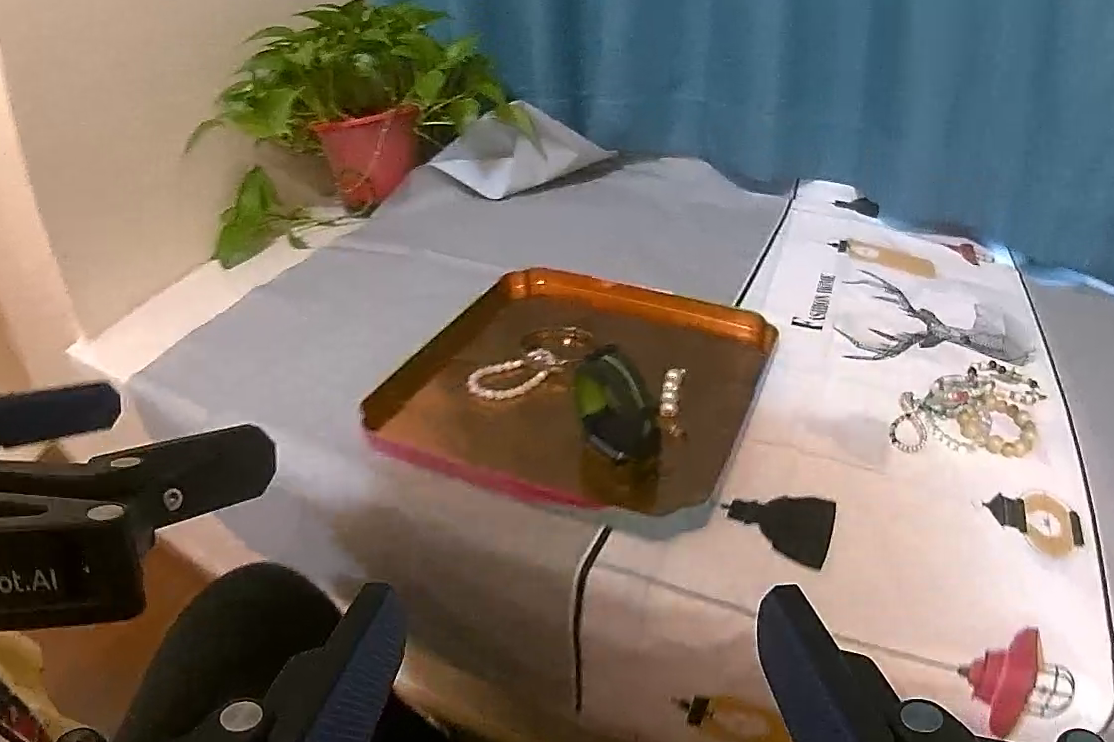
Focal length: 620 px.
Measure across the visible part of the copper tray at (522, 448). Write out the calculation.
Physical size ≈ 25.4 cm
Edge pixels: (413, 356), (742, 428)
Size in pixels = √((742 - 413)² + (428 - 356)²) = 337 px
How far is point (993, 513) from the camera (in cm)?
33.3
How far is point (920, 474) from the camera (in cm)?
36.6
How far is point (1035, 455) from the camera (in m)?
0.371
